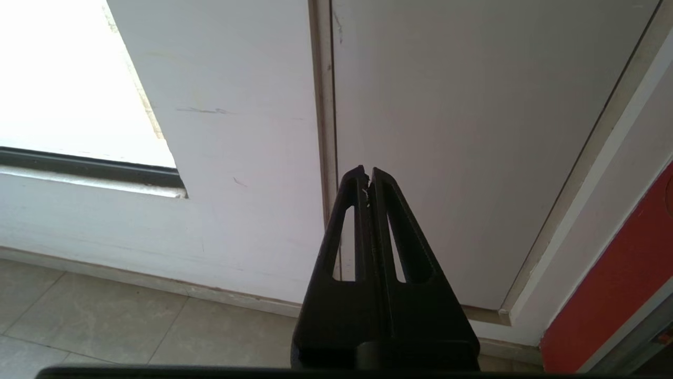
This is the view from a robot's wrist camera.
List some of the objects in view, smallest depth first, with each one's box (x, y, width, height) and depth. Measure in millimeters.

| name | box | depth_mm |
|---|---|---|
| white door | [332, 0, 324, 309] | 685 |
| window | [0, 0, 179, 182] | 956 |

